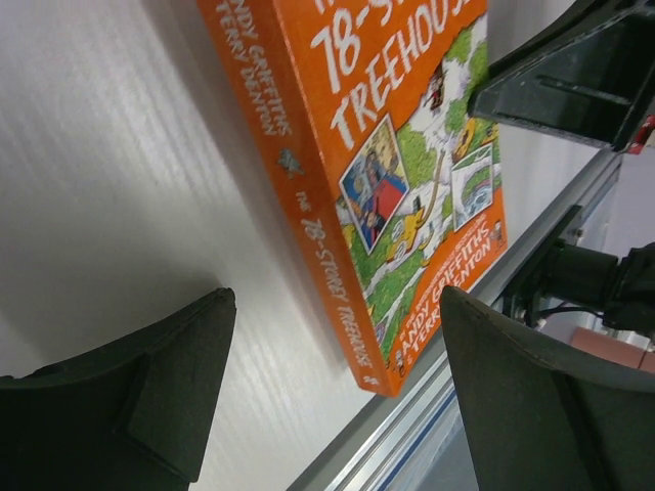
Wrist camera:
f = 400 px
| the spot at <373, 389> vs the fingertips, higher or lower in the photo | lower |
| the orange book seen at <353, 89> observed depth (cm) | 13.0 |
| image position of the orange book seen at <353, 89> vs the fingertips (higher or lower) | higher |
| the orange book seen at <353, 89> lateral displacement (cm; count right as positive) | +0.5 |
